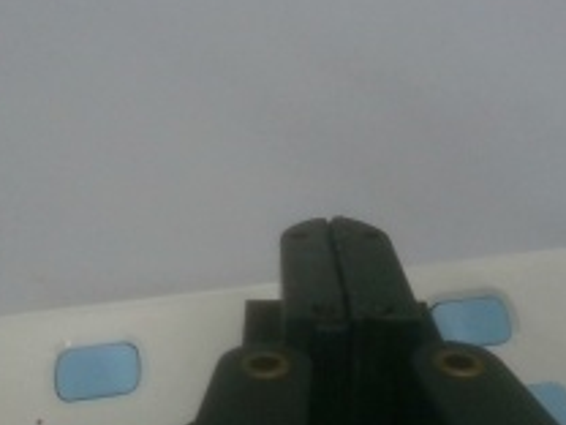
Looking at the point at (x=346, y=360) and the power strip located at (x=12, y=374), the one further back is the power strip located at (x=12, y=374).
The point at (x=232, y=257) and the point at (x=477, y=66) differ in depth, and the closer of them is the point at (x=232, y=257).
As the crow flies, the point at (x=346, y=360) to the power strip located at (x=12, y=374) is 8.3 centimeters.
